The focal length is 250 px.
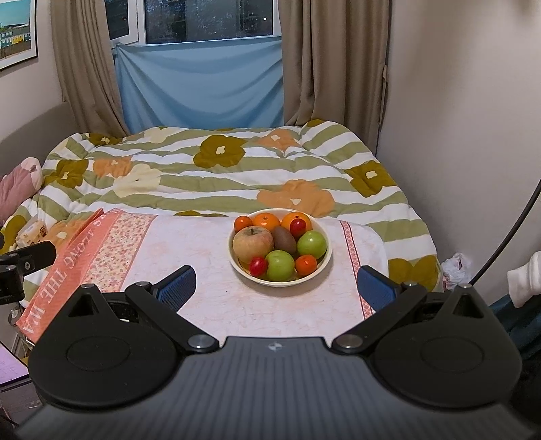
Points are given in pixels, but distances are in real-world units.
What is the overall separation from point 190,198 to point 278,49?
109.8 centimetres

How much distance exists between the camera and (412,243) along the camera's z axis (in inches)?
28.08

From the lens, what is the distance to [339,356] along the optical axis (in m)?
0.052

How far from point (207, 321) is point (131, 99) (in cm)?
170.7

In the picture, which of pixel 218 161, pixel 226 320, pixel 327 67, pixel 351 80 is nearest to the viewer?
pixel 226 320

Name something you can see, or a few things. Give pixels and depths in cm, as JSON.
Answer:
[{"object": "pink patterned table", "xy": [210, 298], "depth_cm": 41.1}, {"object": "brown kiwi", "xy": [284, 239], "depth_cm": 45.4}, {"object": "large yellow-red apple", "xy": [253, 243], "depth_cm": 42.9}, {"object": "cream bowl", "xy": [322, 262], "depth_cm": 44.6}, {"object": "floral quilt", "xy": [236, 169], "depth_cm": 105.1}]

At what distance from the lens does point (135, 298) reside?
0.075m

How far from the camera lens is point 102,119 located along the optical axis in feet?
4.547

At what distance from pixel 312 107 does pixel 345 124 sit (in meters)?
0.294

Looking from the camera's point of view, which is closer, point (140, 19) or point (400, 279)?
point (400, 279)

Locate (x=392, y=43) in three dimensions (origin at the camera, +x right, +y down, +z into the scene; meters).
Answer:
(0.687, -0.968, 1.109)

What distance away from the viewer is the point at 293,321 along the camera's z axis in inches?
14.93

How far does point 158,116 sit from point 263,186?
1.116 meters

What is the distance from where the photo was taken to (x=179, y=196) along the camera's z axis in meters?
0.953

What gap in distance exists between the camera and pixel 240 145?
114.0 centimetres

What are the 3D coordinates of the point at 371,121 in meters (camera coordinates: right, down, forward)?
(0.615, -0.564, 1.449)

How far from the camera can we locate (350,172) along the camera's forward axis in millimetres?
1087
